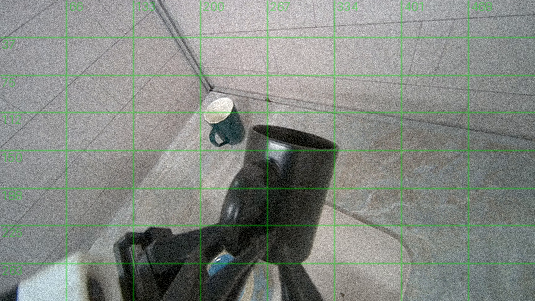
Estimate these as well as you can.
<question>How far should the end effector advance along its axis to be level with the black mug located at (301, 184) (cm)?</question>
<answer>6.0 centimetres</answer>
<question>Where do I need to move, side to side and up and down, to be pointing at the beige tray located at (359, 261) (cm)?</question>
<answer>20.2 centimetres to the right; 23.6 centimetres down</answer>
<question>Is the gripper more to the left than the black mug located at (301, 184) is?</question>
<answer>yes</answer>
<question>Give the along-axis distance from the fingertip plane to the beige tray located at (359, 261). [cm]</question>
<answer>16.0 centimetres</answer>
